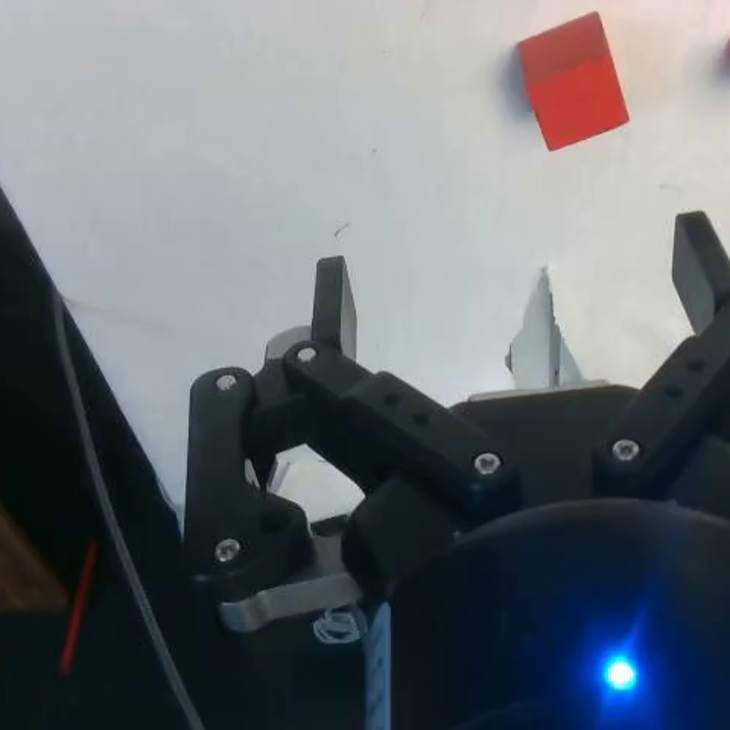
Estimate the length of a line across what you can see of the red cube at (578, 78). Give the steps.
Real size ≈ 4.7 cm
Edges: (529, 95), (613, 67)
Size in pixels = √((613 - 529)² + (95 - 67)²) = 89 px
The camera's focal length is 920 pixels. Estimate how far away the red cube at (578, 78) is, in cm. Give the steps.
Distance = focal length × real size / size in pixels = 920 × 4.7 / 89 = 48.6 cm
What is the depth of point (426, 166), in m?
0.621
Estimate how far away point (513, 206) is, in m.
0.645
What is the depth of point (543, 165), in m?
0.620
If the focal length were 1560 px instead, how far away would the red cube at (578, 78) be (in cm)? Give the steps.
Distance = focal length × real size / size in pixels = 1560 × 4.7 / 89 = 82.4 cm
